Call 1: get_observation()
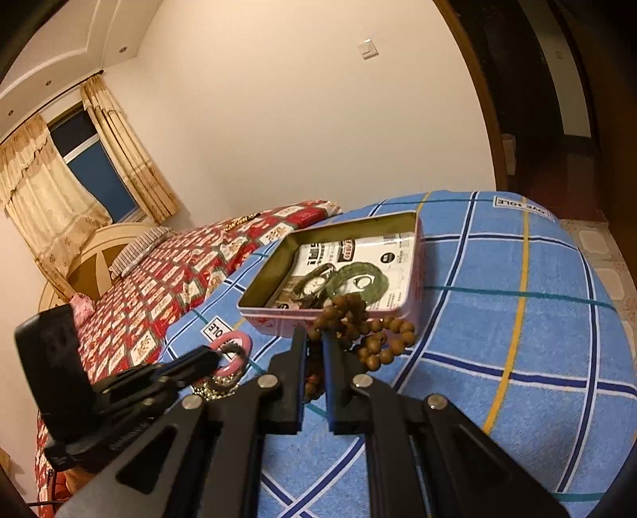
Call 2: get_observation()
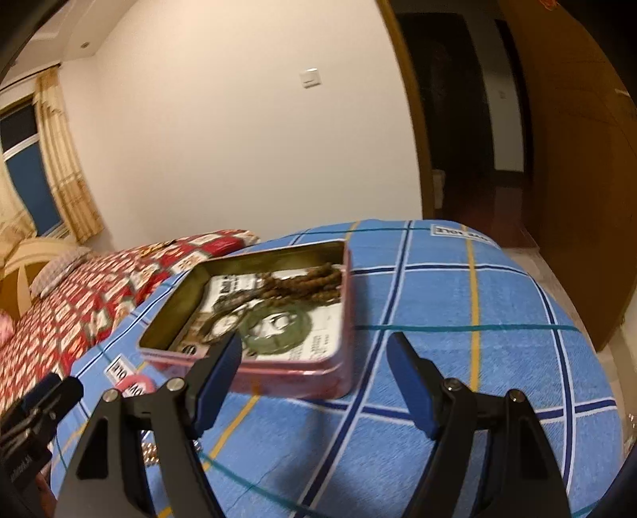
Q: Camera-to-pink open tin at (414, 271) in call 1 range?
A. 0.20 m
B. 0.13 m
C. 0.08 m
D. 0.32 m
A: A. 0.20 m
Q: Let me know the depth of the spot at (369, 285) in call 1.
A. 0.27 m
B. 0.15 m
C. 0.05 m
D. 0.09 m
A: A. 0.27 m
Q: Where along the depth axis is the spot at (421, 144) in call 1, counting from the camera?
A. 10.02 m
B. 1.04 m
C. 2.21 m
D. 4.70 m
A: B. 1.04 m
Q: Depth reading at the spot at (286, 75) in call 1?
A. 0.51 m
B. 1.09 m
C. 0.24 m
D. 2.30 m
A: B. 1.09 m
